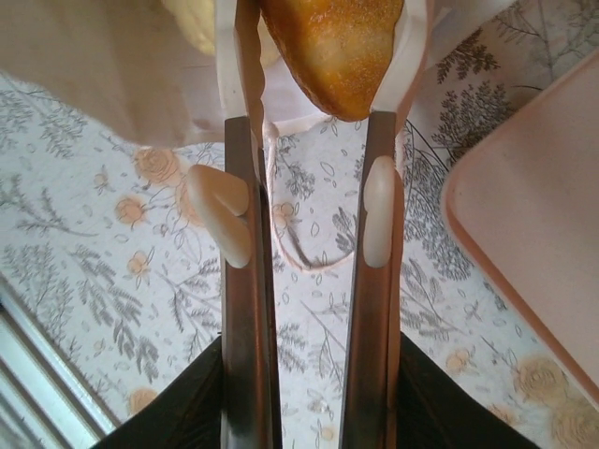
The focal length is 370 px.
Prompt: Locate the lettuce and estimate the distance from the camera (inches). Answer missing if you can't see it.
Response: missing

